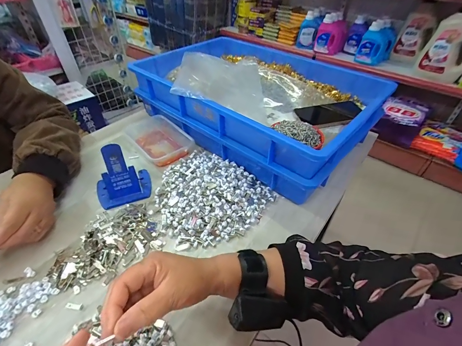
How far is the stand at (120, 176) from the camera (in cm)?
47.1
